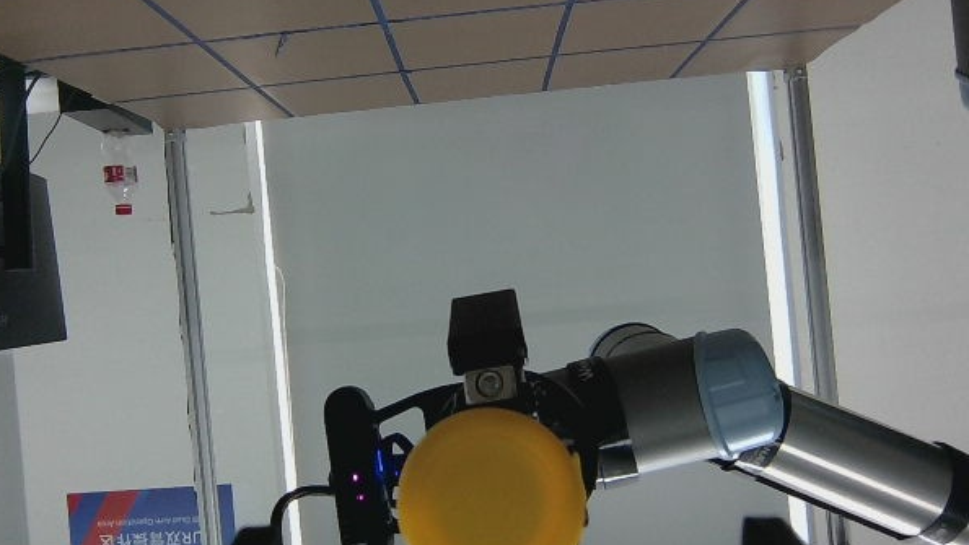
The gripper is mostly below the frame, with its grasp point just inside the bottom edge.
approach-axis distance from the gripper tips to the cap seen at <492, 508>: 5 cm.
